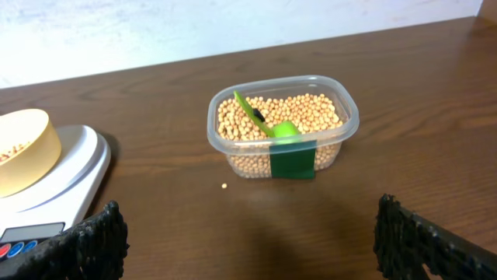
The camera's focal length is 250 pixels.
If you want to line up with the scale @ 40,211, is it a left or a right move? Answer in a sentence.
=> Relative to the end effector, the scale @ 40,211 falls on the left.
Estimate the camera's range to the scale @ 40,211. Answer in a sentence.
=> Looking through the camera, the scale @ 40,211 is about 27.5 cm away.
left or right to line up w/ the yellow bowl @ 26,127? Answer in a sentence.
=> Aligning the TCP with the yellow bowl @ 26,127 requires a shift to the left.
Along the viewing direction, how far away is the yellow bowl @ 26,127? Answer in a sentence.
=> The yellow bowl @ 26,127 appears at a camera distance of 32.4 cm.
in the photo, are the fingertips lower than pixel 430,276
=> No.
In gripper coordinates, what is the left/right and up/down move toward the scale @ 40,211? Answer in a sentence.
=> The sideways and vertical offset from the gripper's axis to the scale @ 40,211 is 22.7 cm to the left and 11.6 cm down.
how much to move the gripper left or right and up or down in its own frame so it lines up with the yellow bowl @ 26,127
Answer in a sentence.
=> In gripper coordinates, pointing the fingers straight at the yellow bowl @ 26,127 calls for a shift of 28.6 cm to the left and 5.1 cm down.
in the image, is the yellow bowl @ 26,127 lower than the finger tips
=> No.
